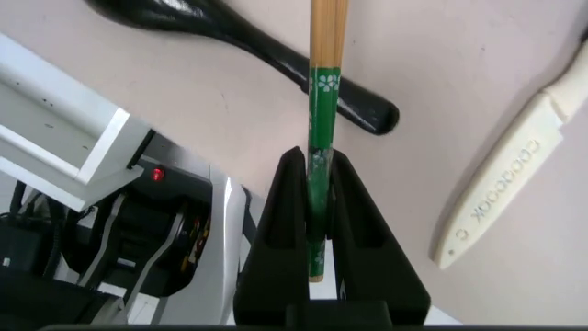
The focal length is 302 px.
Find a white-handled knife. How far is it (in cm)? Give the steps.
Position in the image: (514, 174)
Opposite edges: (497, 141), (536, 171)
Size in the image = √((536 - 497)² + (171 - 141)²) = 49 px
Real size ≈ 2.4 cm
Distance = focal length × real size / size in the image = 302 × 2.4 / 49 = 14.8 cm
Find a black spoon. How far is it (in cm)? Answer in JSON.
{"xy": [248, 41], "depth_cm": 13.1}
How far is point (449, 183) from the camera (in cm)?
15.7
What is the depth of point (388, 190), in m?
0.155
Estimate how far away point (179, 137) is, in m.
0.152
